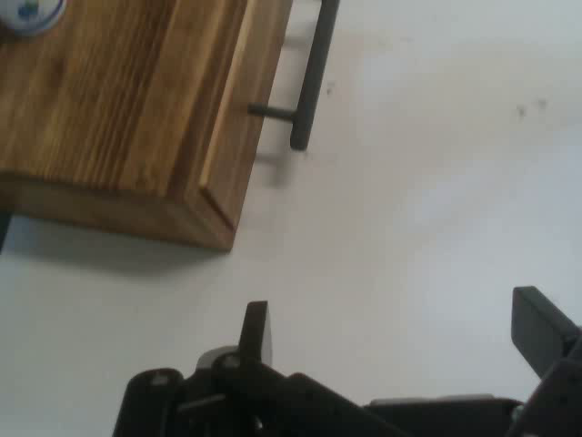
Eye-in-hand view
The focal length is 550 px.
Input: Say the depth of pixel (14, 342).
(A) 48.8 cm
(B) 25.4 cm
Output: A
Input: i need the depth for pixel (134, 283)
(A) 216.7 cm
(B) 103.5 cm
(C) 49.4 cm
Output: C
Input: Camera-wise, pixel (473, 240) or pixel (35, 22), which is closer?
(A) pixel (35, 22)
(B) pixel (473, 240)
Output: A
